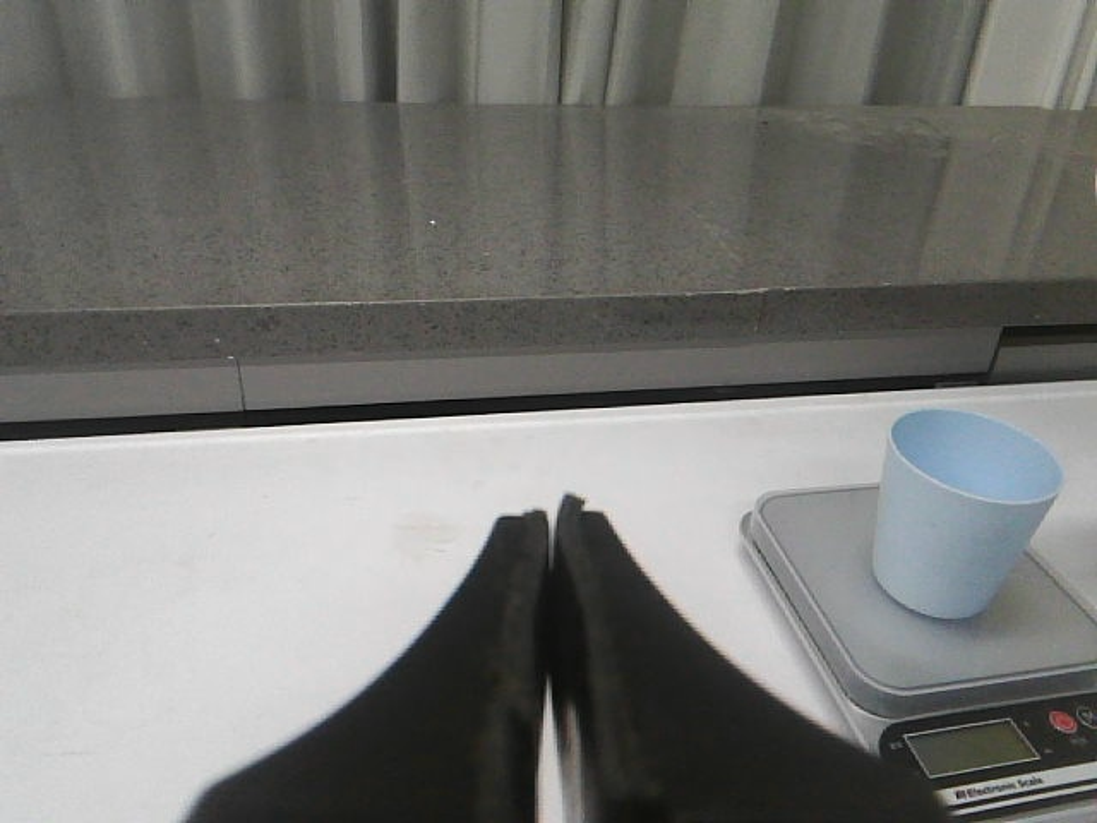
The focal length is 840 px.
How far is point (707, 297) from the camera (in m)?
0.604
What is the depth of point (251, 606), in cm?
45.5
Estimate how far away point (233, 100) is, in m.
1.079
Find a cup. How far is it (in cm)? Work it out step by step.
Position in the image: (1007, 475)
Edge pixels: (903, 603), (994, 420)
Apparent size = sqrt((994 - 903)**2 + (603 - 420)**2) = 204 px
Physical size ~ 10.0 cm
Depth = focal length * physical size / apparent size = 840 * 10.0 / 204 = 41.2 cm
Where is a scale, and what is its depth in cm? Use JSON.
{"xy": [981, 702], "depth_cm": 38.7}
